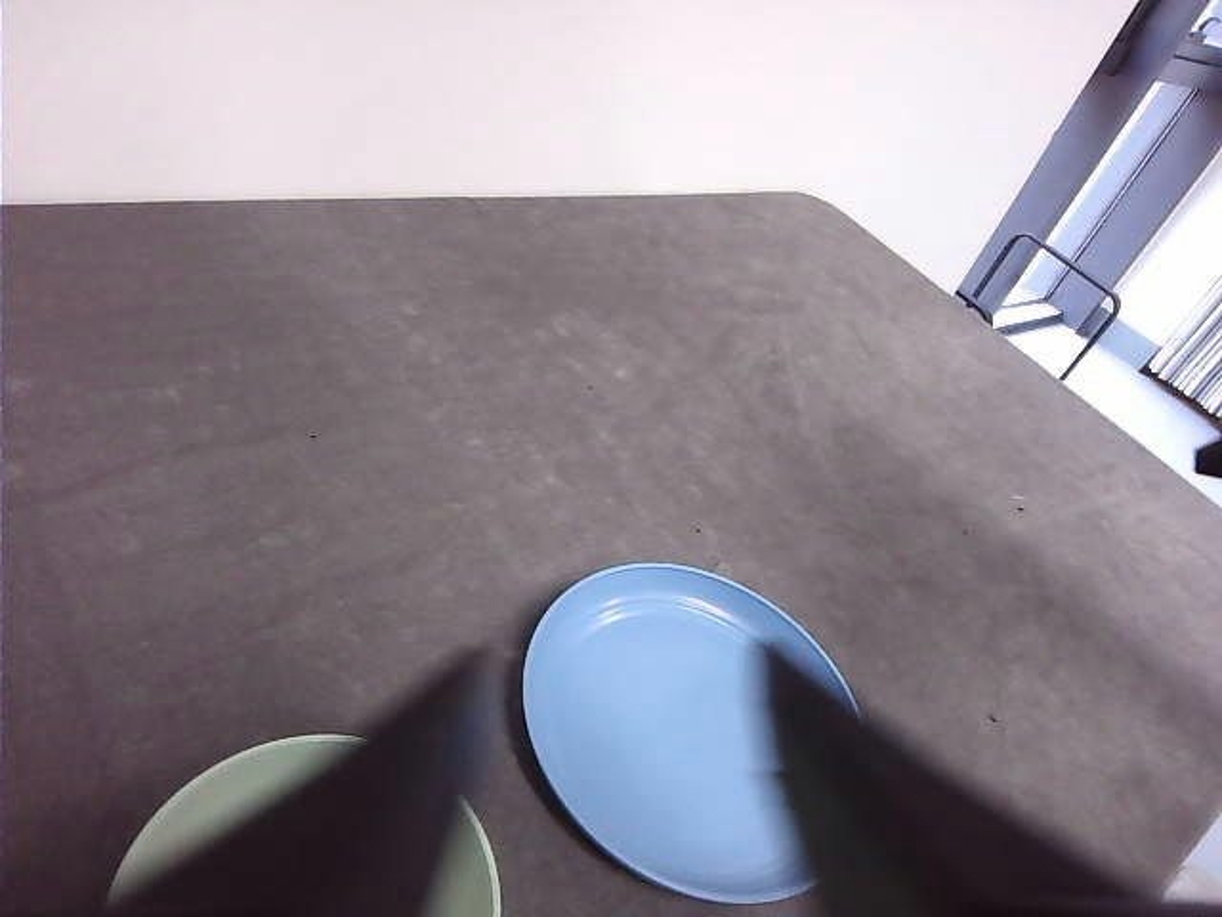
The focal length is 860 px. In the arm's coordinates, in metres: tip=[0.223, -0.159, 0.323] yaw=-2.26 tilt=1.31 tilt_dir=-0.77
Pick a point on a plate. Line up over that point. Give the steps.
Plate: at (659, 734)
Going straight down, the gripper lands: below the image
Error right in the image: about 0.100 m
Error up in the image: about 0.211 m
Image right, in the arm's axes = (cos(yaw), sin(yaw)) = (cos(-2.26), sin(-2.26)) = (-0.636, -0.772)
Image up, in the arm's axes = (-sin(yaw), cos(yaw)) = (0.772, -0.636)
Move = error right * image right + error up * image up = 0.100 * (-0.636, -0.772) + 0.211 * (0.772, -0.636) = (0.099, -0.211) m
Target = tip + move = (0.223, -0.159) + (0.099, -0.211) = (0.322, -0.370) m
Distance to move = sqrt(0.099^2 + (-0.211)^2) = 0.233 m
Lined up before the move (within 0.02 m)? 0.233 >= 0.02, so no
